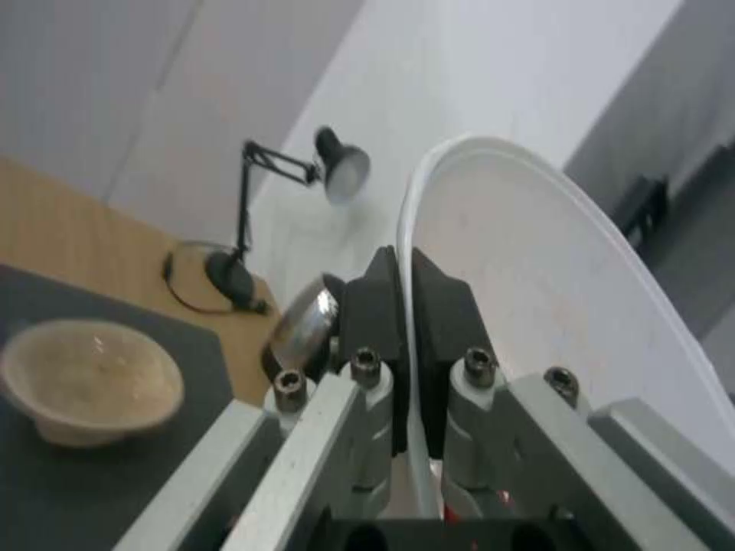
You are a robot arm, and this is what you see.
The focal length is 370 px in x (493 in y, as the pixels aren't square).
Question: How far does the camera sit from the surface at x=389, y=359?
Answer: 8.9 cm from the camera.

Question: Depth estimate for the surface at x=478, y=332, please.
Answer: The surface at x=478, y=332 sits about 9.6 cm away.

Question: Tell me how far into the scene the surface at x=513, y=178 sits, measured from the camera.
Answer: That's 19.4 cm.

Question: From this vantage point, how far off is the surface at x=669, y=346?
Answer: Depth: 20.1 cm.

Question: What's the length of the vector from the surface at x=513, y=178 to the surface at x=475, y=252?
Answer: Best guess: 3.5 cm.

